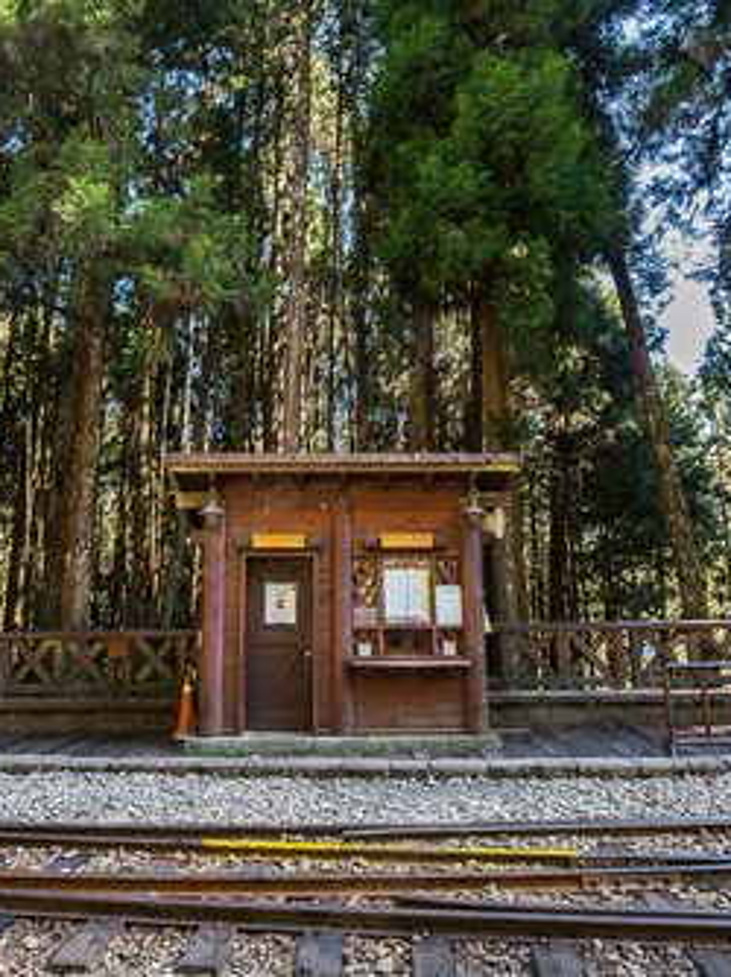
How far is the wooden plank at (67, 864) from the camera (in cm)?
485.2
